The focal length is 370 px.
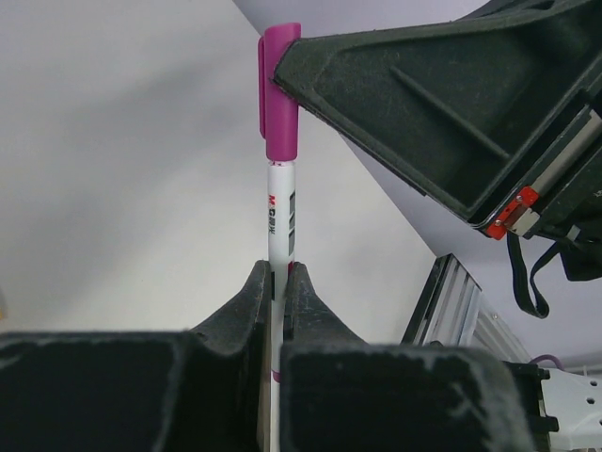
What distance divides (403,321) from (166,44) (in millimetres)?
480

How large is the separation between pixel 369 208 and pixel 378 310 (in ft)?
0.53

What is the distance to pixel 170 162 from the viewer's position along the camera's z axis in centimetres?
39.0

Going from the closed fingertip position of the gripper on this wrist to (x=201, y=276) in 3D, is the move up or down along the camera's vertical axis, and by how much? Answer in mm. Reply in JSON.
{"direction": "down", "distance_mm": 28}

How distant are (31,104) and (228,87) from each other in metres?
0.23

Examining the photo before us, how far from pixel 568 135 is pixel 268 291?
109 millimetres

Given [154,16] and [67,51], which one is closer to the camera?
[67,51]

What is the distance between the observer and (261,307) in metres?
0.10

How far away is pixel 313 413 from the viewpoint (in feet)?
0.10

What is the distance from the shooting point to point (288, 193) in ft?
0.42

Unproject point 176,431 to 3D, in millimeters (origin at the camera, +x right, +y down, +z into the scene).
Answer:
(-11, 19, 34)

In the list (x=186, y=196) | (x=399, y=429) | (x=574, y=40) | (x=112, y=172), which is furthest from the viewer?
(x=186, y=196)

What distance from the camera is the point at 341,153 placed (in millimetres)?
589

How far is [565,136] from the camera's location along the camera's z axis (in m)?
0.12

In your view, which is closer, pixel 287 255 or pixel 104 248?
pixel 287 255

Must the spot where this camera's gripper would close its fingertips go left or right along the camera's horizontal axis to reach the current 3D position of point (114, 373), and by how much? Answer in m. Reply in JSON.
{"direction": "left", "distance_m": 0.018}

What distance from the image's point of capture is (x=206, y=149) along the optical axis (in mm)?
427

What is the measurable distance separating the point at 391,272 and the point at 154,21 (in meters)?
0.46

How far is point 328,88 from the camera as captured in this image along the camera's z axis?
0.373 feet

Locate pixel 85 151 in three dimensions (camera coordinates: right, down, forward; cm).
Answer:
(-19.9, -7.2, 33.9)

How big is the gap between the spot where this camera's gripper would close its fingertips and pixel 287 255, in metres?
0.02

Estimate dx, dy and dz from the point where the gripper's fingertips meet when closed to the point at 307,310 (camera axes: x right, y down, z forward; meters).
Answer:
(0.001, 0.002, -0.054)

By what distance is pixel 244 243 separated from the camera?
408 mm

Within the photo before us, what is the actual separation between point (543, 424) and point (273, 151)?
0.38 meters

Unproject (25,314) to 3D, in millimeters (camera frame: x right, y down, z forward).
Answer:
(-200, 62, 265)

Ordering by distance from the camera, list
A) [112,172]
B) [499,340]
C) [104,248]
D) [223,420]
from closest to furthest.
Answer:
[223,420], [104,248], [112,172], [499,340]

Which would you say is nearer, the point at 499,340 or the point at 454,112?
the point at 454,112
